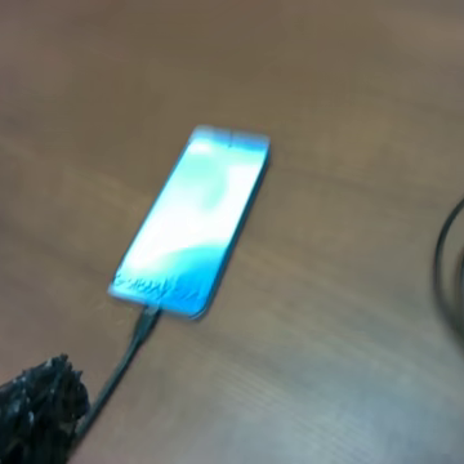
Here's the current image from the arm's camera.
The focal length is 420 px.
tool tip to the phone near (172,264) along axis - 19cm
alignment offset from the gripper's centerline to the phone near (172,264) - Left 9cm / down 8cm
